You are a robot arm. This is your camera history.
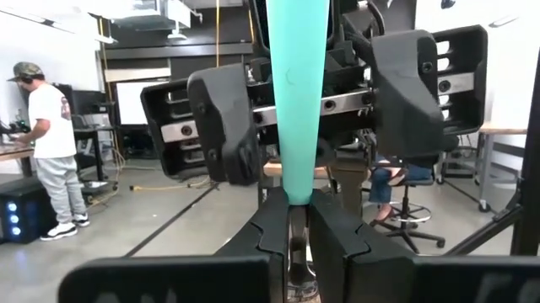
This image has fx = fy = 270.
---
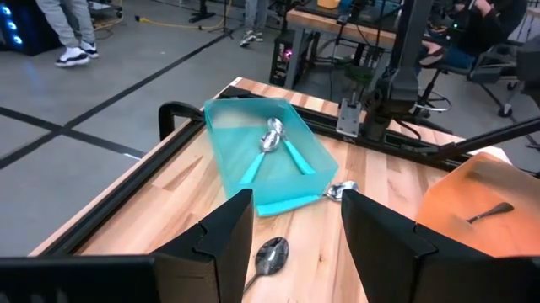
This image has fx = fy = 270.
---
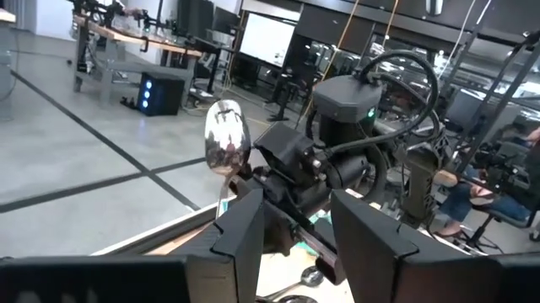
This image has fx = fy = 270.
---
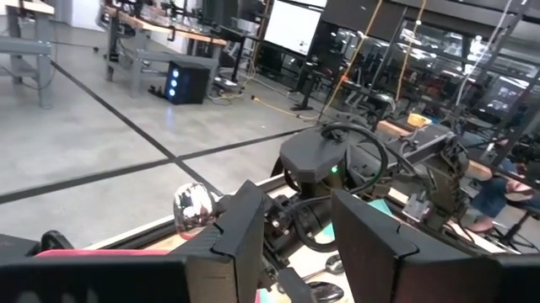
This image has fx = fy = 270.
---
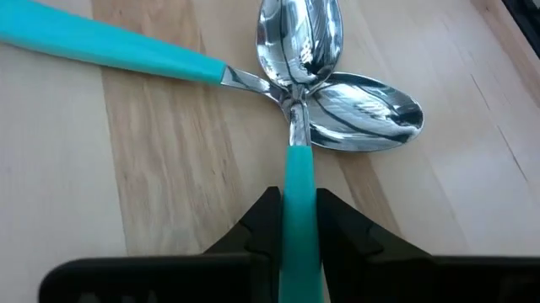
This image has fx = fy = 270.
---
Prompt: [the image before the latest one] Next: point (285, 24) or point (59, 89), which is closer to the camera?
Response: Point (59, 89) is the nearer one.

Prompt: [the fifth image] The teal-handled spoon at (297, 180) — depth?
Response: The camera is 0.09 meters from the teal-handled spoon at (297, 180).

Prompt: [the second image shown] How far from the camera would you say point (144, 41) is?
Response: About 3.11 meters from the camera.

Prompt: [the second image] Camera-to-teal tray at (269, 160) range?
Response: Looks like 0.54 meters.

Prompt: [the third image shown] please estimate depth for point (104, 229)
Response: It's about 1.54 meters away.

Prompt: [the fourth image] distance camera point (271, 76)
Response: 5.69 meters from the camera.

